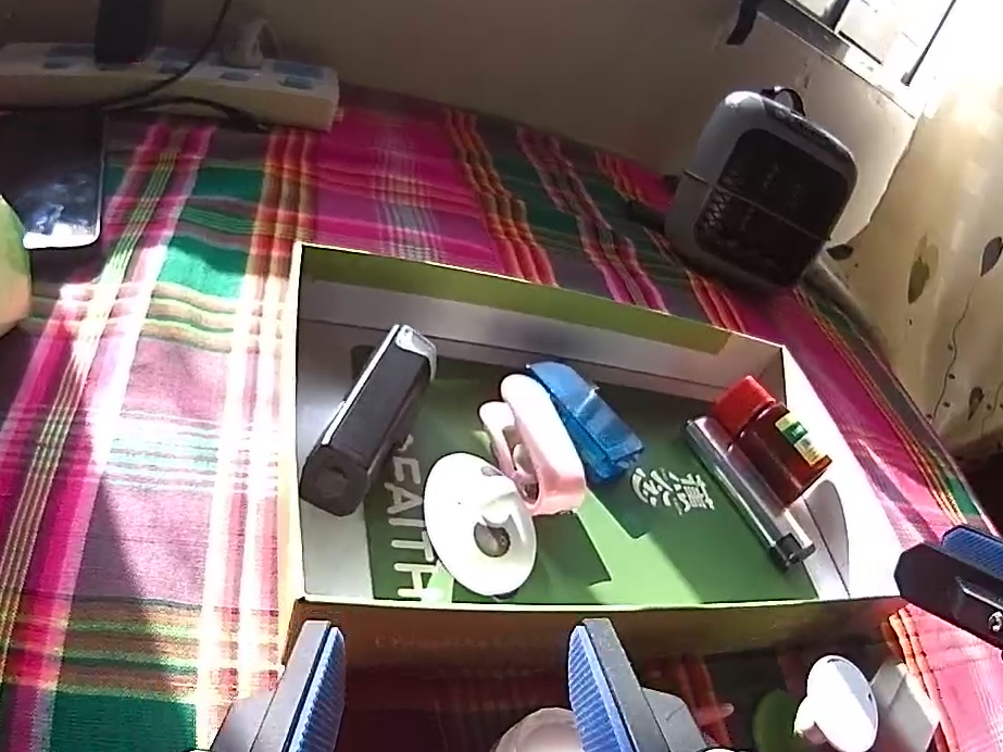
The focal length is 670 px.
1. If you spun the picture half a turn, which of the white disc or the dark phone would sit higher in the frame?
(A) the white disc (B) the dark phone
A
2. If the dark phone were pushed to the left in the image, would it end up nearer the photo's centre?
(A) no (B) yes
A
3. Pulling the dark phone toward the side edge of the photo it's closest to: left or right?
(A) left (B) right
A
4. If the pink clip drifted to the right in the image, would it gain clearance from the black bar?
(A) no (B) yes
B
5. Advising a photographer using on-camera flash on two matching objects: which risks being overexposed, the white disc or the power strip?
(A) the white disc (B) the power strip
A
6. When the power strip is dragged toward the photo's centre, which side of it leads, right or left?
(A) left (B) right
B
